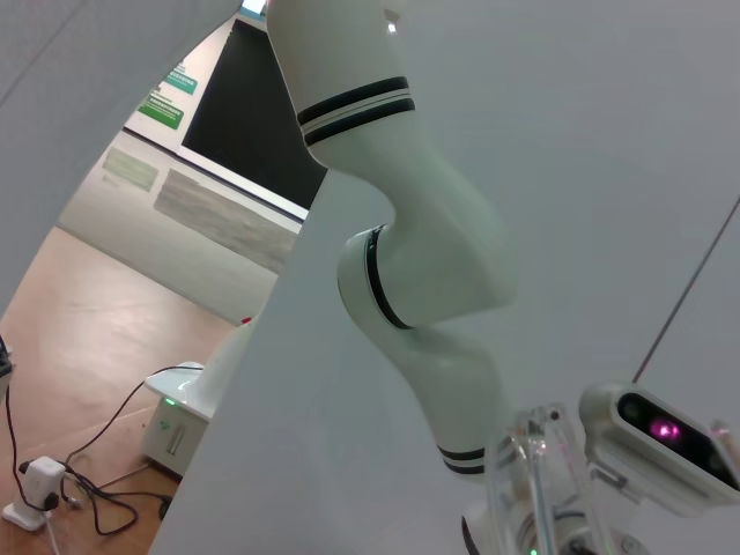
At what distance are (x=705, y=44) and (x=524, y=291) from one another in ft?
0.970

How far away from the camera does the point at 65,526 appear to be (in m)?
1.718

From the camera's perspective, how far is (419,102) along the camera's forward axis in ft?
2.470

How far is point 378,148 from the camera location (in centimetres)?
40.7

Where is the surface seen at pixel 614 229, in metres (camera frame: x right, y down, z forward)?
(0.238, -0.051, 0.708)

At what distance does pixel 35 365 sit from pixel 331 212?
6.330 feet

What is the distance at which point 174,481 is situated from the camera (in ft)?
6.905

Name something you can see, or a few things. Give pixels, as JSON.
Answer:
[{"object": "glasses", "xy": [533, 487]}]

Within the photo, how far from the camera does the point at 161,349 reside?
2898mm

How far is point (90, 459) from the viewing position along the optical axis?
2009 millimetres

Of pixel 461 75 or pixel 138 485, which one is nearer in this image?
pixel 461 75

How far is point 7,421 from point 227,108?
15.176 ft

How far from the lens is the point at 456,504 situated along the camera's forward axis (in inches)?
29.32

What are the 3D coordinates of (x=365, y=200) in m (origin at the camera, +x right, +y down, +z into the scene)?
(-0.013, -0.089, 0.775)

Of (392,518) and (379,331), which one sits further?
(392,518)

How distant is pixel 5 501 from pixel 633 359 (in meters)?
1.622

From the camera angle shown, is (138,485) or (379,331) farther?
(138,485)

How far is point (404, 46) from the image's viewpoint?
2.486 feet
